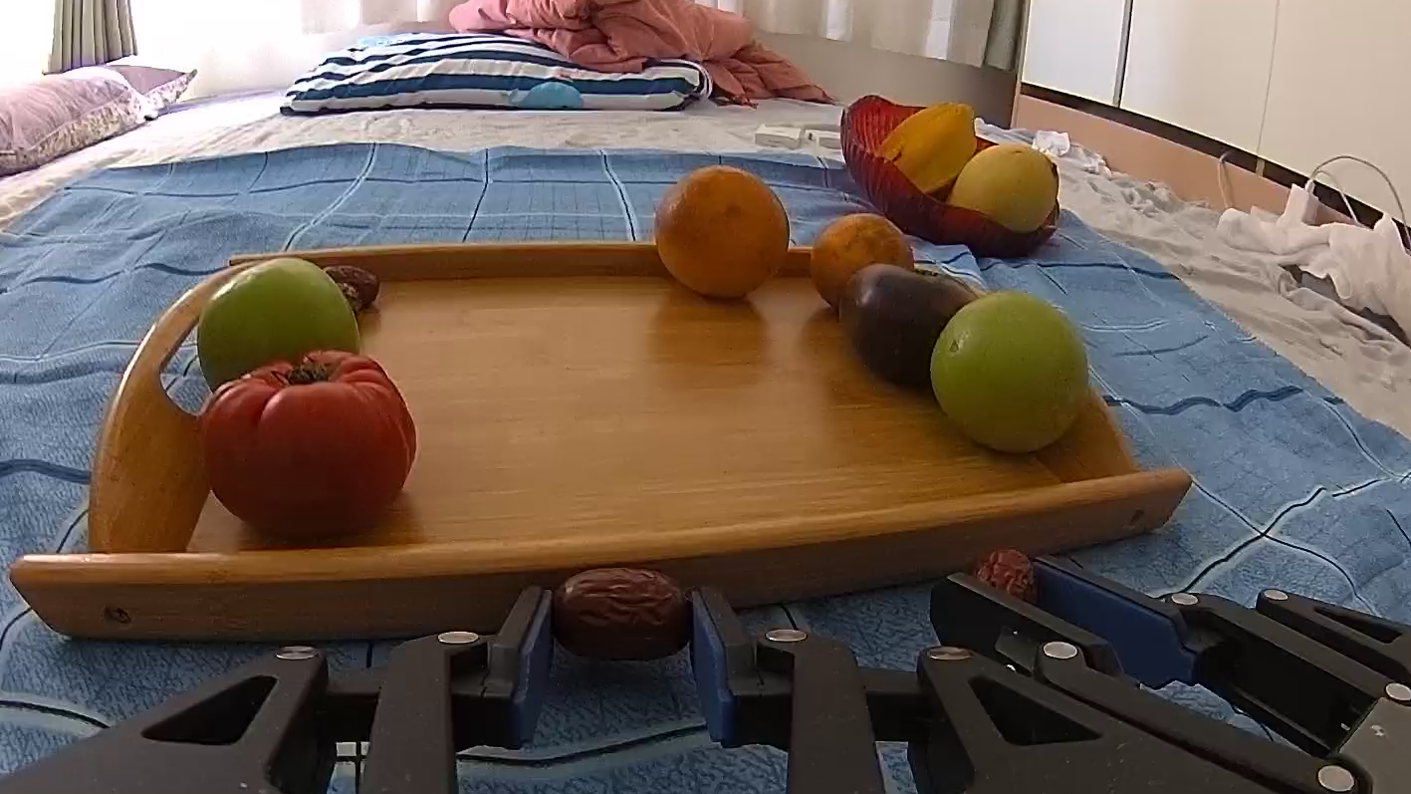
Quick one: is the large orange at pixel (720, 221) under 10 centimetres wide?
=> Yes
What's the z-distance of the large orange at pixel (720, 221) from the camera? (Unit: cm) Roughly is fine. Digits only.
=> 34
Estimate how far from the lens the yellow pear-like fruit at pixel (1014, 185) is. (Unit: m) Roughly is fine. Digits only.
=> 0.51
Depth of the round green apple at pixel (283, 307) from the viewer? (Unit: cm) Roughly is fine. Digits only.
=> 22
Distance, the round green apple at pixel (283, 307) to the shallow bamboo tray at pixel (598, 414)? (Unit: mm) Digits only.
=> 116
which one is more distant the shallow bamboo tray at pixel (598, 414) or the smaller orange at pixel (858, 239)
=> smaller orange
